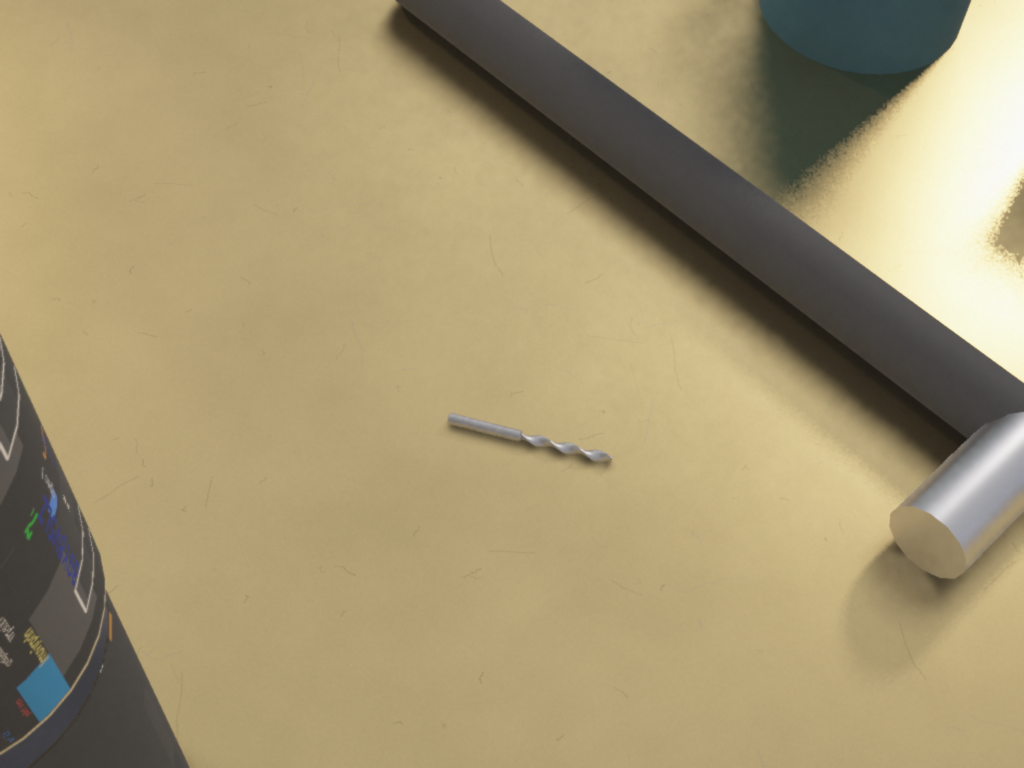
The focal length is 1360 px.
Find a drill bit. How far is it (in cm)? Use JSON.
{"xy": [521, 436], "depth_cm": 43.2}
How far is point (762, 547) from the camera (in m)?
0.416
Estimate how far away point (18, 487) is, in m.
0.210
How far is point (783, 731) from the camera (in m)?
0.383
